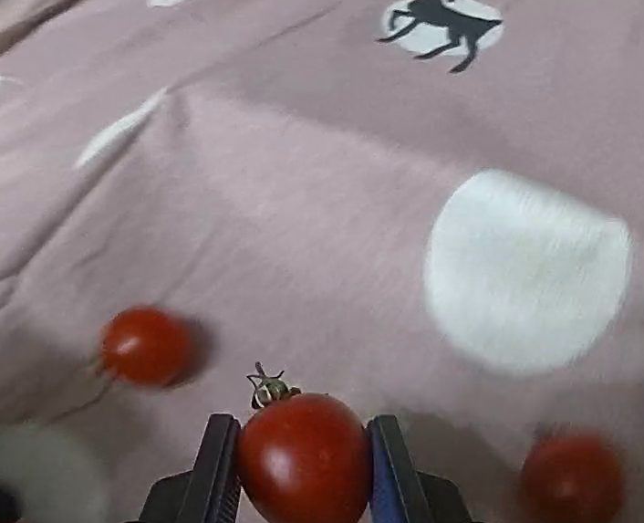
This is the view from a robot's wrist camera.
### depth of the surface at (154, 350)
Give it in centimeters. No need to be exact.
Roughly 17 centimeters.

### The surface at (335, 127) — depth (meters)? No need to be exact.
Close to 0.21 meters.

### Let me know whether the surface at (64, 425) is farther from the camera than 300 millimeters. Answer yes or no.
No.

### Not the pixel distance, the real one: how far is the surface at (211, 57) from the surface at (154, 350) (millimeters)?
I'd say 186 millimeters.

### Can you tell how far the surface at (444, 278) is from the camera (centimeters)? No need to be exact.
Maybe 18 centimeters.

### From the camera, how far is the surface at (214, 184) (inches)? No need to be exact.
I'd estimate 9 inches.

